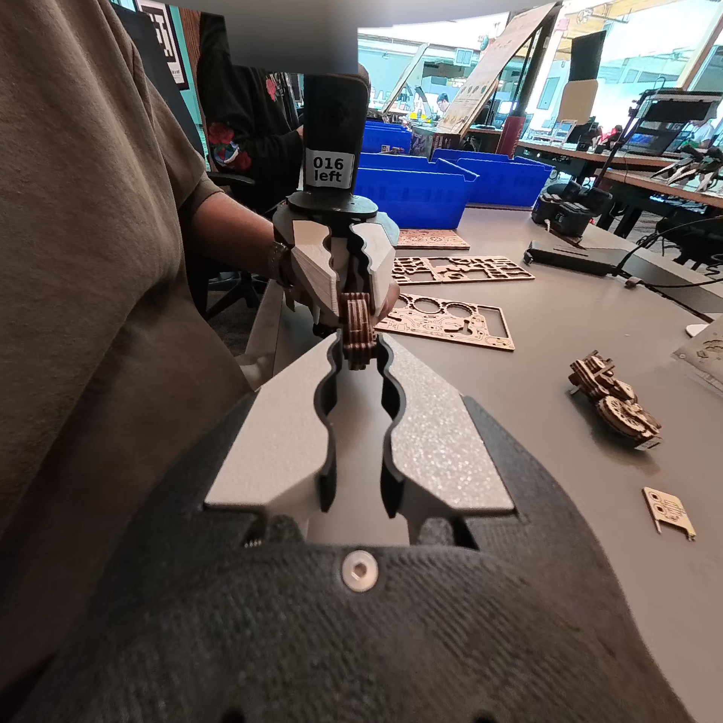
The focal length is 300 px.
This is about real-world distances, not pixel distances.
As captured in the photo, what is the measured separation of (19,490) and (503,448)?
0.562 ft

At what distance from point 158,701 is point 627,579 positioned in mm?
238

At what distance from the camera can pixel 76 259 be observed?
5.94 inches

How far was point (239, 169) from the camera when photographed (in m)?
0.970

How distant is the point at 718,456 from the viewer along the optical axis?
0.247 metres

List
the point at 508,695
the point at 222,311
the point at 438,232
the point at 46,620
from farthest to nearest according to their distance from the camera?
the point at 222,311 → the point at 438,232 → the point at 46,620 → the point at 508,695

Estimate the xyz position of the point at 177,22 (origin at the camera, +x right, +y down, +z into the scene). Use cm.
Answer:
(-80.2, -148.0, 132.3)

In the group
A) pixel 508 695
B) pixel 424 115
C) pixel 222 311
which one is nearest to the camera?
pixel 508 695

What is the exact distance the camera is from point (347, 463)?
0.709ft

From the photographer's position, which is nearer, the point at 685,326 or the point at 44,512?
the point at 44,512

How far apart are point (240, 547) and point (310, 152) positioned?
267 mm

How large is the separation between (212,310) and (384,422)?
4.491ft

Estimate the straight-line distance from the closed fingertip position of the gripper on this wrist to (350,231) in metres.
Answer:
0.103

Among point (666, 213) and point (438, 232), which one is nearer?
point (438, 232)

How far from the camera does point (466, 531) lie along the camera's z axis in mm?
61

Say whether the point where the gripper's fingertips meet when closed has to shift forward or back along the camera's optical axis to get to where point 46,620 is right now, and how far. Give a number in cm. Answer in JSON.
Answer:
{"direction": "back", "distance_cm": 2.2}

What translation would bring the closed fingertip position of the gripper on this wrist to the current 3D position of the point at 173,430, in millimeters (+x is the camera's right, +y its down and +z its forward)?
(-126, 60, 50)

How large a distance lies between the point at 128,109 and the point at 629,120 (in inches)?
95.73

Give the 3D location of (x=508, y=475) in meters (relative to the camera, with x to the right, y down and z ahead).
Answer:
(0.034, 0.026, 0.070)

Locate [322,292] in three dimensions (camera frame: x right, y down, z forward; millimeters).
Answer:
(-22, -39, 170)

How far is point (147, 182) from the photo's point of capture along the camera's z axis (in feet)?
0.709

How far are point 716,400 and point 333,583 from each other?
0.433 metres

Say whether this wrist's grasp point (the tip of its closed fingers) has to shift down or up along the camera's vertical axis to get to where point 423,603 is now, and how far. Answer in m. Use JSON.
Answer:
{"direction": "down", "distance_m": 0.051}

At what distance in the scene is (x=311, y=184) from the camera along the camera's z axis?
0.851ft

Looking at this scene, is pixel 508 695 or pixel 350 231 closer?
pixel 508 695

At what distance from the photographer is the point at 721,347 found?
307mm

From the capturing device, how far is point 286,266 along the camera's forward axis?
1.019ft
